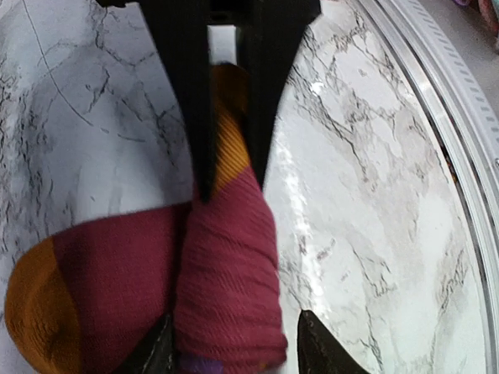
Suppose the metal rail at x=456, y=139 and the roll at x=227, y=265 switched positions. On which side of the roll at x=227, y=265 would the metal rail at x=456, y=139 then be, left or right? left
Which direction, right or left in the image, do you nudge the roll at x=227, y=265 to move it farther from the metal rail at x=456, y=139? left
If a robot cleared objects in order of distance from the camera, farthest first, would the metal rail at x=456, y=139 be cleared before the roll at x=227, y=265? yes
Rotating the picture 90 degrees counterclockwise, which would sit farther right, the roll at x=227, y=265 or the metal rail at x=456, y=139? the roll
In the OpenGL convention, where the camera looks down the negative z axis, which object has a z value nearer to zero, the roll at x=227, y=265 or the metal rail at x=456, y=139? the roll
